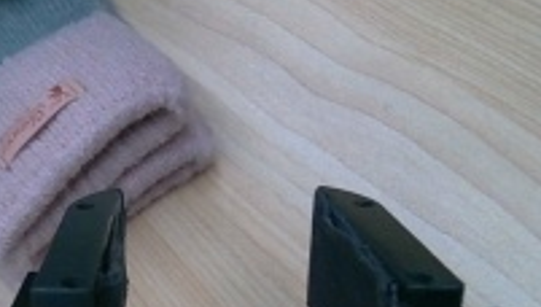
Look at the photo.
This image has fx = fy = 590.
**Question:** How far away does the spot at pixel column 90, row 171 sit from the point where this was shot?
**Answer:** Maybe 6.4 in.

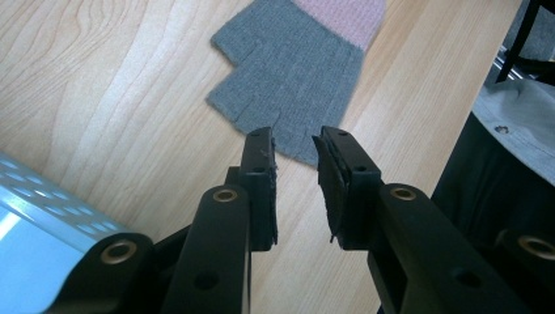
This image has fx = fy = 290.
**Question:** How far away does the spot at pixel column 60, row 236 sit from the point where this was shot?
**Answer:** Maybe 3.7 in.

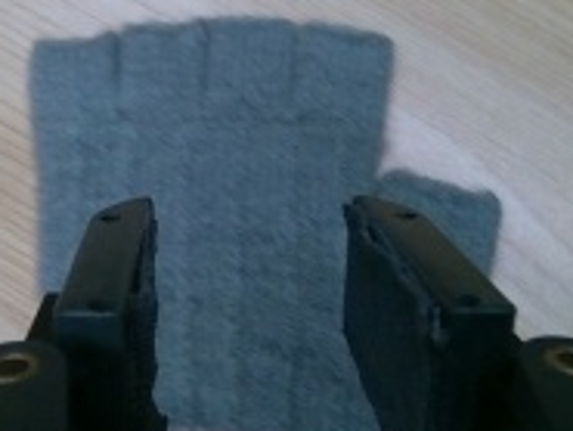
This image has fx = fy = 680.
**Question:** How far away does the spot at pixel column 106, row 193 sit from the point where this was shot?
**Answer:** Maybe 6.4 in.

